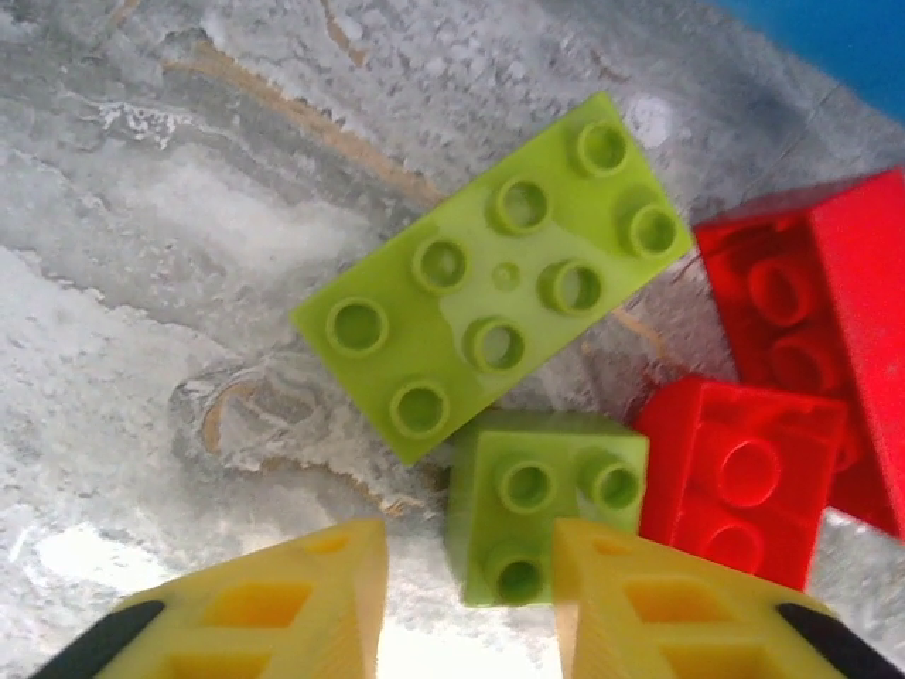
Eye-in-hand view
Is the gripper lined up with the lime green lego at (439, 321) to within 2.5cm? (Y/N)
N.
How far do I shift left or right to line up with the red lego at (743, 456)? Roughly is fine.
Right: 5cm.
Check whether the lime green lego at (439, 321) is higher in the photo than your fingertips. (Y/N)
Y.
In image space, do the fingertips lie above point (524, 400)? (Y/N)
N.
